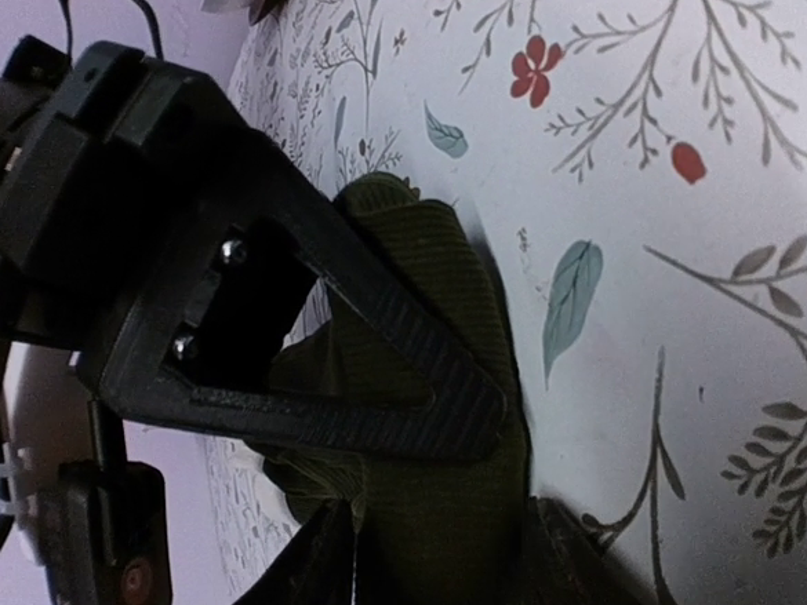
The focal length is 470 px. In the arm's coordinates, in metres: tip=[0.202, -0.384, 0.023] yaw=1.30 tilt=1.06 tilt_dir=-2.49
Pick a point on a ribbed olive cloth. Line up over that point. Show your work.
Ribbed olive cloth: at (439, 524)
Spot straight below the gripper: (439, 520)
Gap right in the picture ≈ 0.003 m
Gap up in the picture ≈ 0.001 m
Picture right, in the arm's axes = (cos(yaw), sin(yaw)) = (cos(1.30), sin(1.30)) = (0.267, 0.964)
Picture up, in the arm's axes = (-sin(yaw), cos(yaw)) = (-0.964, 0.267)
Move = gap right · picture right + gap up · picture up = 0.003 · (0.267, 0.964) + 0.001 · (-0.964, 0.267) = (0.000, 0.003) m
Target = tip + move = (0.202, -0.384) + (0.000, 0.003) = (0.202, -0.381) m
Length of the move = √(0.000² + 0.003²) = 0.003 m
Already lined up (within 0.02 m)? 0.003 < 0.02, so yes
